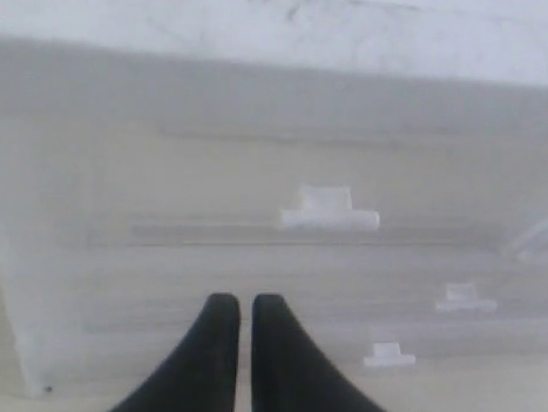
Is it more than 60 cm from the camera to the surface at x=52, y=380?

No.

The surface at x=173, y=390 nearer to the lens than the surface at x=49, y=224?

Yes.

Who's closer to the camera, the surface at x=408, y=326 or the surface at x=421, y=217?

That would be the surface at x=421, y=217.

Guess how far the surface at x=509, y=338 is from the lens. In centimetres, please. Round it.

Estimated at 33 cm.

How far do you reckon the surface at x=477, y=242 is from the surface at x=49, y=224, in centimetres? Round it.

Best guess: 14 cm.

how far away is the surface at x=477, y=242 from the camera in this shot
In centimetres, please. Round it.

About 20 cm from the camera.

Report the point-to-point distance between the surface at x=408, y=326 and the surface at x=421, y=217. In centimetres, please. Round it.

I get 11 cm.

Now find how far the surface at x=173, y=390 is from the surface at x=509, y=338. In centimetres, please. Round it.

Around 29 cm.

